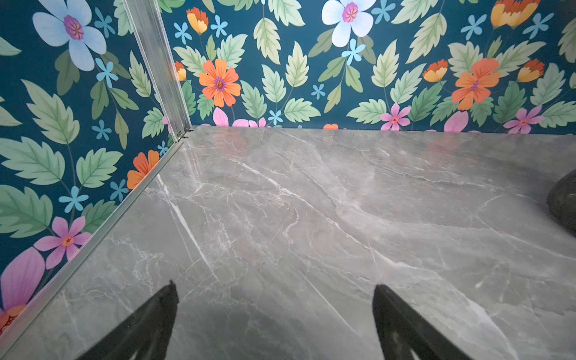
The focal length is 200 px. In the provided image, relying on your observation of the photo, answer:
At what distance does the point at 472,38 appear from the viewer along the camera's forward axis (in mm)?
331

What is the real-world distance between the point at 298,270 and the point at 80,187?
31.0 centimetres

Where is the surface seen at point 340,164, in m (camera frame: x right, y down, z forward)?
(0.102, -0.026, 0.334)

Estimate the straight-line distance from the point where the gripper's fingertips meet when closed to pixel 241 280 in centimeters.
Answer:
11.4

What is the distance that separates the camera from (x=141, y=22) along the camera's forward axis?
1.084 feet

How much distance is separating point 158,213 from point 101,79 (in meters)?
0.205

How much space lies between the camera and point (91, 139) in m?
0.284

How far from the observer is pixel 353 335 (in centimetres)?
16.0

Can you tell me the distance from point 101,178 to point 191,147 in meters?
0.147

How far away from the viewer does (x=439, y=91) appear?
14.95 inches

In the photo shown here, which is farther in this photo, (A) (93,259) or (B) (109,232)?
(B) (109,232)

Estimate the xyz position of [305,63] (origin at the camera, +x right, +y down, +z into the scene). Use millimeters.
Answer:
(50, -204, 372)

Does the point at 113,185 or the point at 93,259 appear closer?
the point at 93,259

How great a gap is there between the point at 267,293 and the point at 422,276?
149mm

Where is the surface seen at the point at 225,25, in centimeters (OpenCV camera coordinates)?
(-9.2, -25.4, 34.8)

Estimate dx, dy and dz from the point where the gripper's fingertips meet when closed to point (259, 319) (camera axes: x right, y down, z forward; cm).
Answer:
(-1.6, 6.0, 7.6)

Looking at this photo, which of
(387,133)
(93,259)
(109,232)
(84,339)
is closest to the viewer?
(84,339)

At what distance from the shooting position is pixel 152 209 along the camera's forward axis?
0.905ft

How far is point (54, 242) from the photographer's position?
246 mm

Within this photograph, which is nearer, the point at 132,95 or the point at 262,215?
the point at 262,215

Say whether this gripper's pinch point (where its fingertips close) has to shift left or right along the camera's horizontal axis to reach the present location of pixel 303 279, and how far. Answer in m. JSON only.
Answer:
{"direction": "right", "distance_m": 0.024}

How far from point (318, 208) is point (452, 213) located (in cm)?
16.6

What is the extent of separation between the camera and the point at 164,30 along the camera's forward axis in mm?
361

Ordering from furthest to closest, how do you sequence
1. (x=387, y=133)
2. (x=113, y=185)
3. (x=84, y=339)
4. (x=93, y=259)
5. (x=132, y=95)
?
1. (x=387, y=133)
2. (x=132, y=95)
3. (x=113, y=185)
4. (x=93, y=259)
5. (x=84, y=339)

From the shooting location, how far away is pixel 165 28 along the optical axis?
1.185 ft

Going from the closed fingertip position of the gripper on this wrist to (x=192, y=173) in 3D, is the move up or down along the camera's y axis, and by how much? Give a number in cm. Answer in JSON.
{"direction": "up", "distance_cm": 6.3}

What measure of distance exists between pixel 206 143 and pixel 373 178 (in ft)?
1.026
